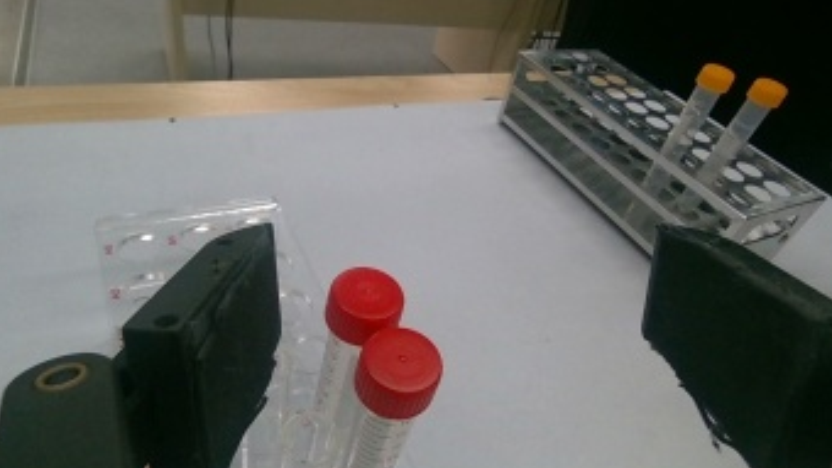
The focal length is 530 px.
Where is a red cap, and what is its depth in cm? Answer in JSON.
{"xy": [400, 363], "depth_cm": 13.0}
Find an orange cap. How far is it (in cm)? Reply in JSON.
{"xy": [767, 91], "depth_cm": 34.8}
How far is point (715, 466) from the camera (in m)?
0.275
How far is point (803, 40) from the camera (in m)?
0.982
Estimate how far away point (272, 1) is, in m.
1.466
